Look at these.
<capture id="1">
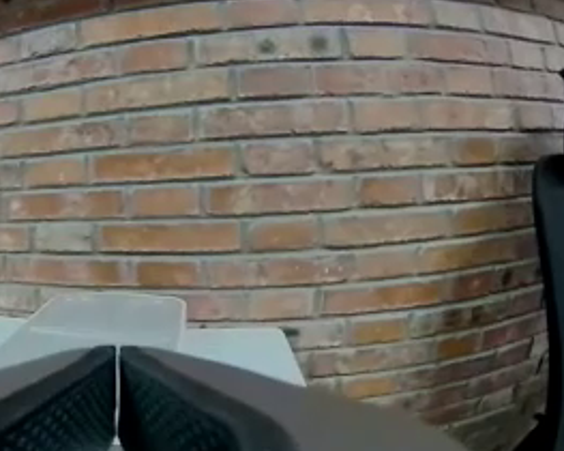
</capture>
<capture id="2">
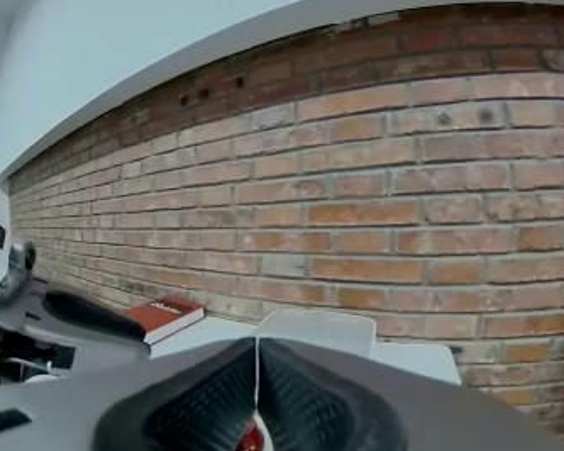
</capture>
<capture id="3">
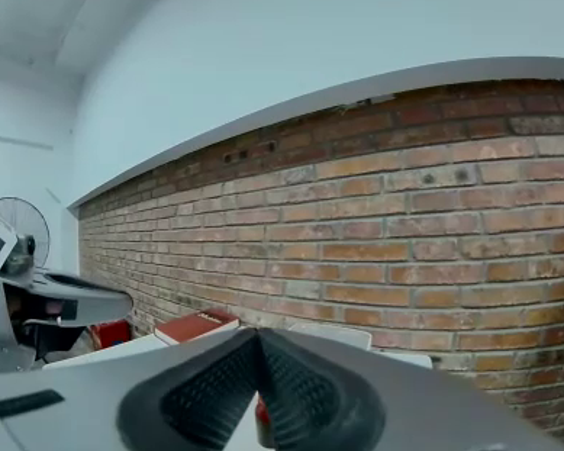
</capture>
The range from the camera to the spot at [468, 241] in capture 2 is 428 millimeters.
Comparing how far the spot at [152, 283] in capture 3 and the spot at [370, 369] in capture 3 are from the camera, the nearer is the spot at [370, 369] in capture 3.
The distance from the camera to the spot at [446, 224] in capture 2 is 442 millimeters.
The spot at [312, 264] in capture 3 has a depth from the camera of 621 millimeters.
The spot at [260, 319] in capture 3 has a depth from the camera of 700 millimeters.
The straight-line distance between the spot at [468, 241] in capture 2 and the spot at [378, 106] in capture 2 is 311 millimeters.
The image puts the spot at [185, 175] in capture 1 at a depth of 472 millimeters.
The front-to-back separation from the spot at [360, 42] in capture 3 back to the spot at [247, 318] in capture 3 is 321 millimeters.
